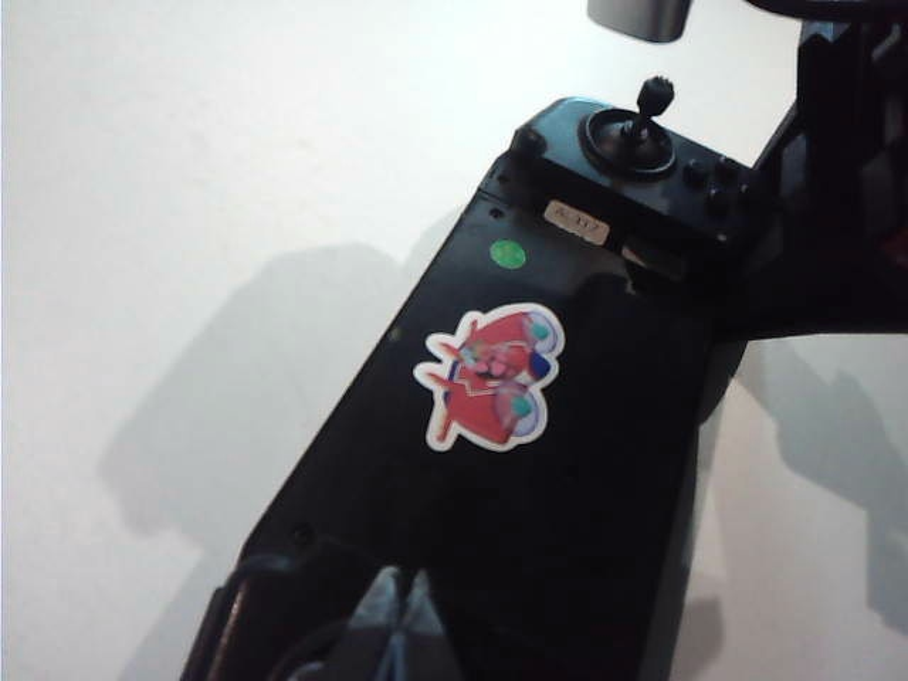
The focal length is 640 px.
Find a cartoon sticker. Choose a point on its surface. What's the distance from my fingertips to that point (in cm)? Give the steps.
Where the fingertips would meet: pixel (403, 600), depth ~ 9.5 cm
Cartoon sticker: pixel (493, 372), depth ~ 15.7 cm
Ahead = object depth - fingertip depth = 15.7 - 9.5 = 6.2 cm
Right of the fingertips ~ 1.6 cm
Down from the fingertips ~ -3.1 cm
Total distance = sqrt(ahead**2 + right**2 + down**2) = sqrt(6.2**2 + 1.6**2 + (-3.1)**2) = 7.1 cm
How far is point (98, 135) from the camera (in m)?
0.190
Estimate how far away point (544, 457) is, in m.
0.148
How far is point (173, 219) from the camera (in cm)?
18.4
